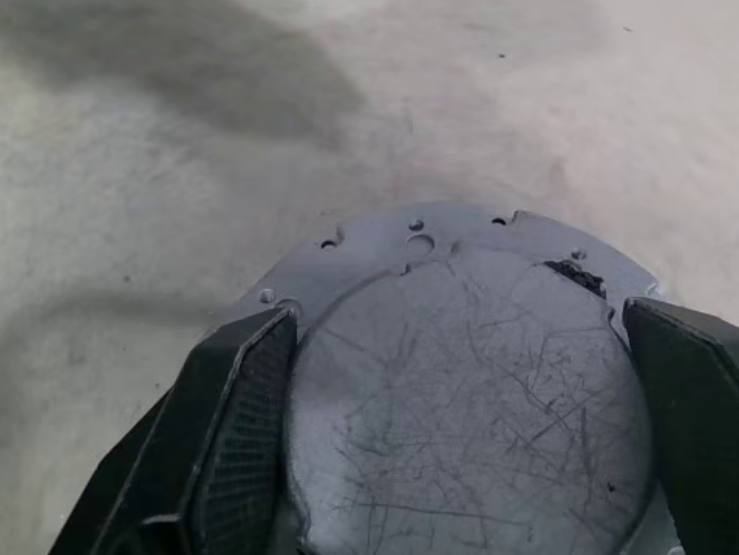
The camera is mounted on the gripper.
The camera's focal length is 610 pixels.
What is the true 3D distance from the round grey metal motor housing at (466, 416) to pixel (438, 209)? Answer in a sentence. The distance is about 1.9 inches.
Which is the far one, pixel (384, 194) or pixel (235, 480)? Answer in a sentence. Pixel (384, 194) is more distant.
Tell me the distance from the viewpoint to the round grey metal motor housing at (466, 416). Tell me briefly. 3.6 inches or so.
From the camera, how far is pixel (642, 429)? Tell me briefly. Around 3.5 inches.
